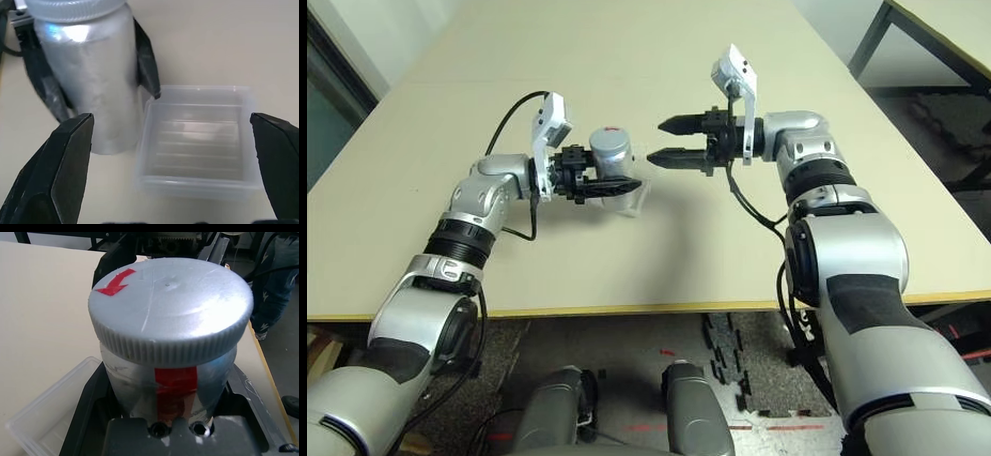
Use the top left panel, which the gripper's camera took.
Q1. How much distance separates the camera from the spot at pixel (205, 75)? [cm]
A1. 32.6

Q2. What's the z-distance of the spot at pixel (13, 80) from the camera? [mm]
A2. 370

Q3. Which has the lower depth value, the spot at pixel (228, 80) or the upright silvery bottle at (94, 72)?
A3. upright silvery bottle at (94, 72)

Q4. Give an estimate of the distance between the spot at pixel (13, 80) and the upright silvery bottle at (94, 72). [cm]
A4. 27.7

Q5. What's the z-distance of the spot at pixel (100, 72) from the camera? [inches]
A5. 5.7

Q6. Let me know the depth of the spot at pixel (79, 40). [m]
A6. 0.128

